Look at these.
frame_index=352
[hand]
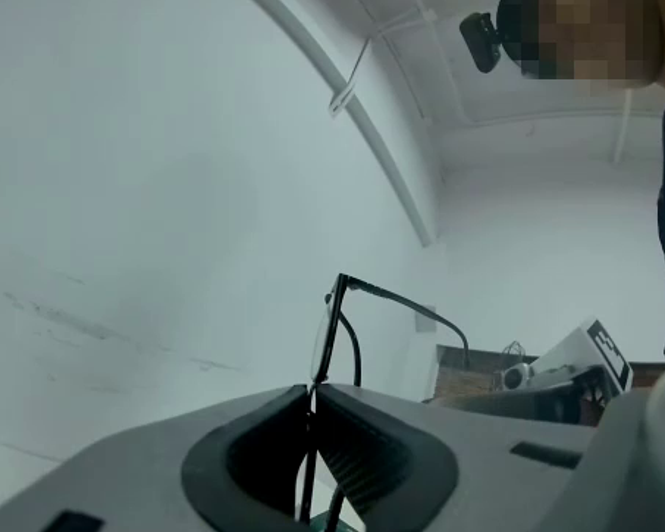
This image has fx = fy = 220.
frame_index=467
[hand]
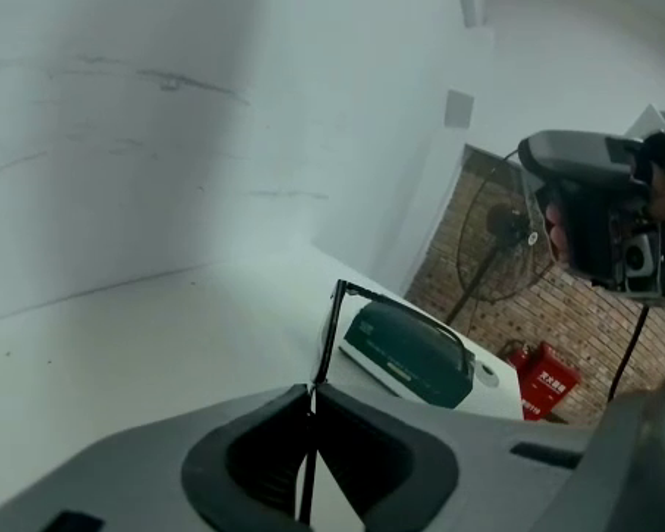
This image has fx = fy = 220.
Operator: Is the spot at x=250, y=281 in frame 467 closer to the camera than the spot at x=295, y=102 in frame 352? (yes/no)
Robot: Yes.
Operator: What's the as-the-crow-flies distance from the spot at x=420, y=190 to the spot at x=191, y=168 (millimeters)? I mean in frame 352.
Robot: 1419mm.
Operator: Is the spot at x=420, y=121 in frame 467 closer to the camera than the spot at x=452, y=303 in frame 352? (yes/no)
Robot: Yes.
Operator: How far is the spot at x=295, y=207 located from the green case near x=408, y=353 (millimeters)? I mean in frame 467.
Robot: 393mm.
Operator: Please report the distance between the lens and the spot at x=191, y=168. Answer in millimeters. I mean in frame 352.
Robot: 386mm.
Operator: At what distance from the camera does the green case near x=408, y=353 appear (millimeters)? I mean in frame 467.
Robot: 237mm.
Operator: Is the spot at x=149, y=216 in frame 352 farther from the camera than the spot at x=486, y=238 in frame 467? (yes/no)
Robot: No.
